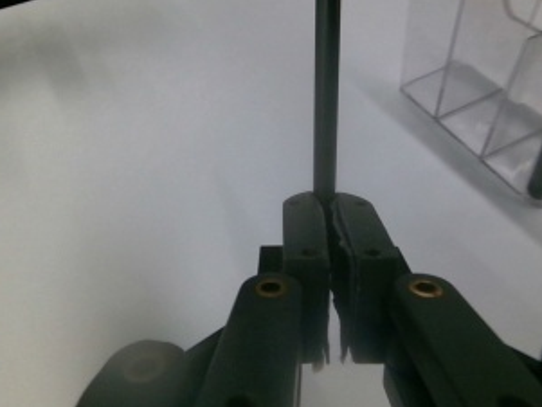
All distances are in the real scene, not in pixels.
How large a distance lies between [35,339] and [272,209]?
5.50 inches

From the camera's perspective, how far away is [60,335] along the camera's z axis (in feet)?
0.663

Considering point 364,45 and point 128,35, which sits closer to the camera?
point 364,45

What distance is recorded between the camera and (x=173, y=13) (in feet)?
1.269

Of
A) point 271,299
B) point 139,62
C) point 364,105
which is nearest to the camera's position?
point 271,299

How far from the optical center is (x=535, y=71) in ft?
0.537

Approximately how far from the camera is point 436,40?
0.216m

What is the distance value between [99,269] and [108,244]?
0.053ft

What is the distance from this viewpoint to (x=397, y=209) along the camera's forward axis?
21.4 centimetres

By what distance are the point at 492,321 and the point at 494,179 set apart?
0.085 meters

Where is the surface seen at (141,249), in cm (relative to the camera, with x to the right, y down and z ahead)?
(-7.3, 2.6, 22.6)

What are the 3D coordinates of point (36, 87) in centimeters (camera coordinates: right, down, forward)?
(-20.0, -10.0, 34.2)

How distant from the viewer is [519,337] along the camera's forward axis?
16.5 centimetres

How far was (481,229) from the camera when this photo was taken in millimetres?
199

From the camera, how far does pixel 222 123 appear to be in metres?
0.279

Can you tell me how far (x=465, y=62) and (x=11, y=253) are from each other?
28.0cm

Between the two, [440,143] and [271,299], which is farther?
[440,143]

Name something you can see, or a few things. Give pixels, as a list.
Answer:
- clear acrylic organizer (483, 85)
